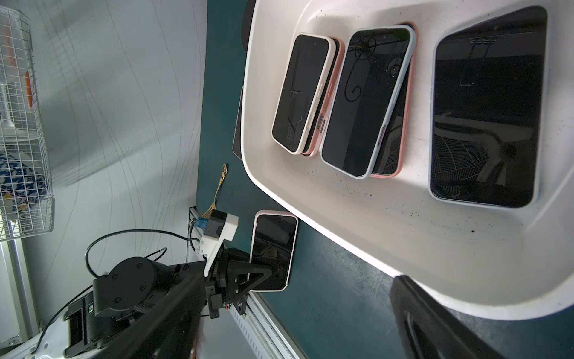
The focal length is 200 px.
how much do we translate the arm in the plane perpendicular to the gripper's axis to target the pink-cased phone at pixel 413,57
Right 0.122 m, up 0.096 m.
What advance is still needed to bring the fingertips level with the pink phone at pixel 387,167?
0.140 m.
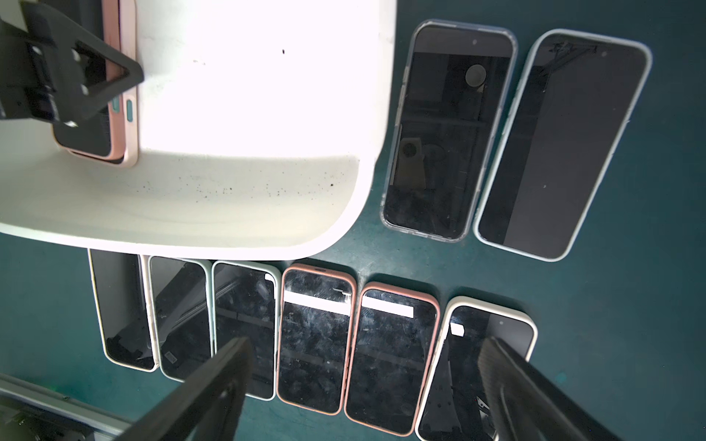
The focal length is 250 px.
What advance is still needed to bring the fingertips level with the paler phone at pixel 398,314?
0.109 m.
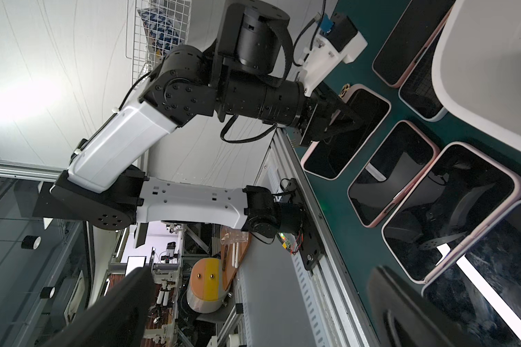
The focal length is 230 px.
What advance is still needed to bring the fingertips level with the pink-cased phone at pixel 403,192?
0.193 m.
